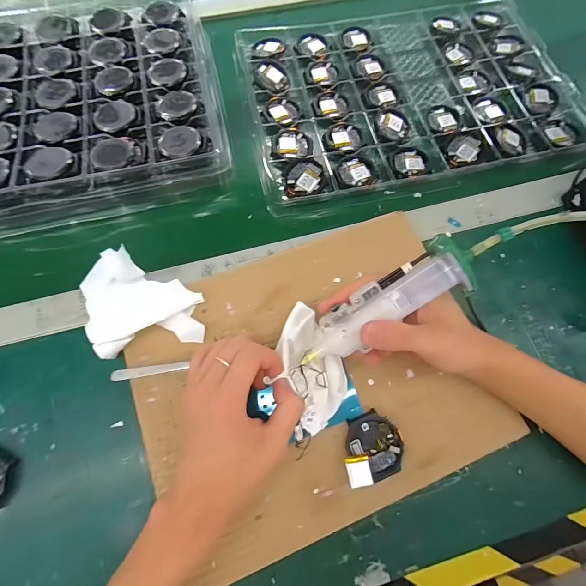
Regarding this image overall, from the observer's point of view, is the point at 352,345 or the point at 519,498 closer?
the point at 352,345

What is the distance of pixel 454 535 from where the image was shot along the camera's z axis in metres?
0.28

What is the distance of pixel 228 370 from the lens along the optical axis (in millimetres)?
245

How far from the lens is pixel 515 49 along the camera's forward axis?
17.81 inches

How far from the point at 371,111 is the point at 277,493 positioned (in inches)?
17.56

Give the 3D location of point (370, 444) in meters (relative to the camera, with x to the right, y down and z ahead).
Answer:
(0.070, 0.135, 0.296)

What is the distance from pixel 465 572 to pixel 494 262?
28.8 centimetres

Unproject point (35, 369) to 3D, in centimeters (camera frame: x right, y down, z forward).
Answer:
(-25.3, 7.5, 32.9)

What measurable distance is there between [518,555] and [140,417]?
15.38 inches

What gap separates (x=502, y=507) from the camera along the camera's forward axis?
0.29 meters

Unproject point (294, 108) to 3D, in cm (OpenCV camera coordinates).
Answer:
(0.3, -24.8, 42.3)

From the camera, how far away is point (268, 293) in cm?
33.5

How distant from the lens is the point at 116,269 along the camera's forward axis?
0.982ft

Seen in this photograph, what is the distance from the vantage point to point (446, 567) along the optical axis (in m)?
0.28

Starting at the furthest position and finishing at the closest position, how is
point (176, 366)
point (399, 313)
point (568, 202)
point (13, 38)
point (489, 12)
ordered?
point (489, 12)
point (13, 38)
point (568, 202)
point (176, 366)
point (399, 313)

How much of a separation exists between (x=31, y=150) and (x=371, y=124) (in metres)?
0.40

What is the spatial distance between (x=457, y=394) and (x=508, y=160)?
11.88 inches

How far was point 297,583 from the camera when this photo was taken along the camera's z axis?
273 millimetres

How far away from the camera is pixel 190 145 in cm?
35.3

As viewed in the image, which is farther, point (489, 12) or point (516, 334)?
point (489, 12)

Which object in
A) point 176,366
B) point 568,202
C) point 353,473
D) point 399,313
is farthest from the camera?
point 568,202

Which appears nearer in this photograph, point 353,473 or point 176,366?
point 353,473

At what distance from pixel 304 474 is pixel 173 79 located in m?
0.46
